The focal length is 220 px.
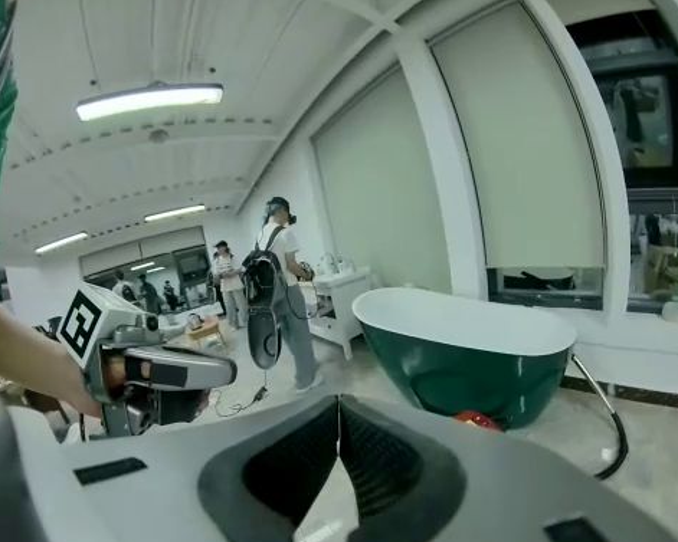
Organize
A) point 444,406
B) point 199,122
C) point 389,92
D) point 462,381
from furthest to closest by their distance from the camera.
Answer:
point 199,122
point 389,92
point 444,406
point 462,381

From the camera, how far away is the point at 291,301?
155.3cm

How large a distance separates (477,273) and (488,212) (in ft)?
1.413

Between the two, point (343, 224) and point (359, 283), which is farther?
point (343, 224)

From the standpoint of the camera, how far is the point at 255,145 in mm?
3001

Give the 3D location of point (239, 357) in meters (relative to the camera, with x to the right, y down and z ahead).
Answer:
(-1.228, 1.045, 2.420)

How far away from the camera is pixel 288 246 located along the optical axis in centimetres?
152.6

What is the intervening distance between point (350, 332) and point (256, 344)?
2.898ft

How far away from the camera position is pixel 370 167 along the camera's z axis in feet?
6.641

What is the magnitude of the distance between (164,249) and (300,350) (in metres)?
4.749

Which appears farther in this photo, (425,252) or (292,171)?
(292,171)

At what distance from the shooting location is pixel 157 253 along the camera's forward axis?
13.804 feet

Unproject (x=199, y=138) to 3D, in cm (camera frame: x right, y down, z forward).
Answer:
(-157.1, -153.2, 206.6)

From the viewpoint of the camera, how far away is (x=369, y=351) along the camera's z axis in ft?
6.648

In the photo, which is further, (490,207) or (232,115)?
(232,115)

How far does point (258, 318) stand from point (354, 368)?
3.054 ft

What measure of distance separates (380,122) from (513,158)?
3.900 ft

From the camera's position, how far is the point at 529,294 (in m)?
1.253

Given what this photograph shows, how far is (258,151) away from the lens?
3223 millimetres

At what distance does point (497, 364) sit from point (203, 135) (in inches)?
126.38

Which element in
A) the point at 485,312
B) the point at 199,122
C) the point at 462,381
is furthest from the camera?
the point at 199,122

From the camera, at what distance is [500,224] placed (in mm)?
1246

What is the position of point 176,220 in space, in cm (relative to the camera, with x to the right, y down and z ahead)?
(-381.9, -125.5, 445.2)
